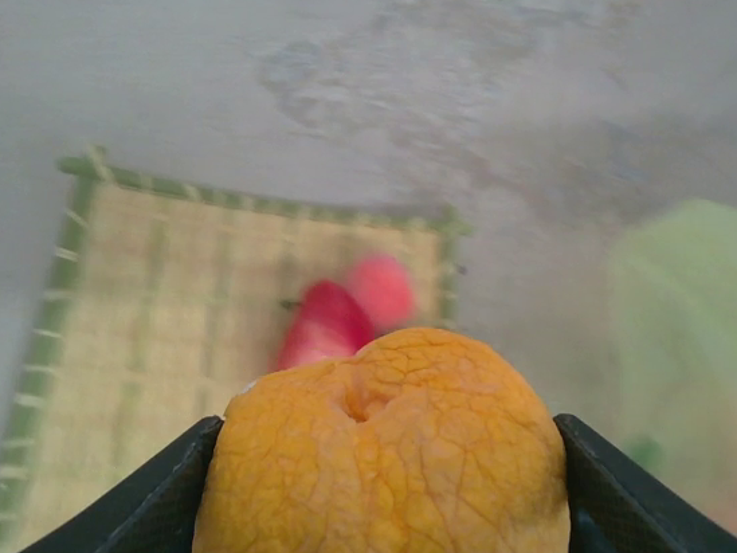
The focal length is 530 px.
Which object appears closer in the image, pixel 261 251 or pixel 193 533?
pixel 193 533

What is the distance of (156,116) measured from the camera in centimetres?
31.5

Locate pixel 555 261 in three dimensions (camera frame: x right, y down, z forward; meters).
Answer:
(0.128, -0.011, 0.357)

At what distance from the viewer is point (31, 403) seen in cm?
23.8

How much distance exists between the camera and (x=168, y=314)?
270 millimetres

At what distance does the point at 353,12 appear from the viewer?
38.7 cm

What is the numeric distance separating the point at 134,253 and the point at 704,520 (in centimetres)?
26.8

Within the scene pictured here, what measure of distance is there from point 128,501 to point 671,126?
501mm

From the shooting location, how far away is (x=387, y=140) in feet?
1.162

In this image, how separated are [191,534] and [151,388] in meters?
0.191

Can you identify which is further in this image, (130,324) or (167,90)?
(167,90)

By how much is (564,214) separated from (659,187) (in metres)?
0.103

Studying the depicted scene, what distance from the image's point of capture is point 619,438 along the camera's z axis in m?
0.322

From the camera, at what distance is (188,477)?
7.8cm

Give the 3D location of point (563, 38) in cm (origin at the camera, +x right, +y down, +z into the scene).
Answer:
(16.9, -20.7, 44.2)

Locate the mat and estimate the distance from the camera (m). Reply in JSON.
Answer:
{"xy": [130, 330], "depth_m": 0.262}

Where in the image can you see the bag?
(721,345)

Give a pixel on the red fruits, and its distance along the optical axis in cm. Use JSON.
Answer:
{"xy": [325, 325], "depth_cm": 23.6}

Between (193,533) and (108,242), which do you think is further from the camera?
(108,242)

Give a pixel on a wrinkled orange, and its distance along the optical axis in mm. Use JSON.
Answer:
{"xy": [379, 473], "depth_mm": 76}

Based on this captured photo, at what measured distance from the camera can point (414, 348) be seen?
0.098m
